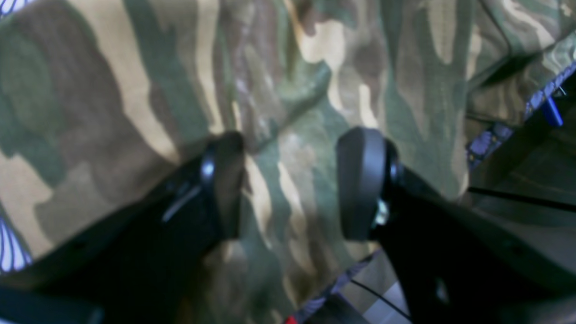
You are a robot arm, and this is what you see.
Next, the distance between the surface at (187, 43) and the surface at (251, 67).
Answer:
2.6 cm.
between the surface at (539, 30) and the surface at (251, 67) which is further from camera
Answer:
The surface at (539, 30).
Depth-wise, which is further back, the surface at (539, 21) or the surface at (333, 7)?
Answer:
The surface at (539, 21).
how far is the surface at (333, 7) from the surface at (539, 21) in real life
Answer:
17.9 cm.
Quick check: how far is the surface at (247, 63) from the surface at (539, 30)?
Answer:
22.2 cm.
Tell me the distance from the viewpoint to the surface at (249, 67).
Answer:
11.0 cm.
